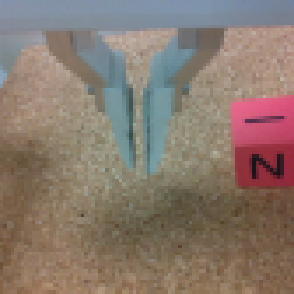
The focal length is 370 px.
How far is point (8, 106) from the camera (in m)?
0.317
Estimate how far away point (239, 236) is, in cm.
19.1
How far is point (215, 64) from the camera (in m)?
0.292
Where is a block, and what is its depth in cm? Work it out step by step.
Location: (264, 145)
Opposite edges: (262, 99), (262, 183)
Apparent size = 183 − 99 = 84 px
Physical size ≈ 4.6 cm
Distance = focal length × physical size / apparent size = 370 × 4.6 / 84 = 20.3 cm
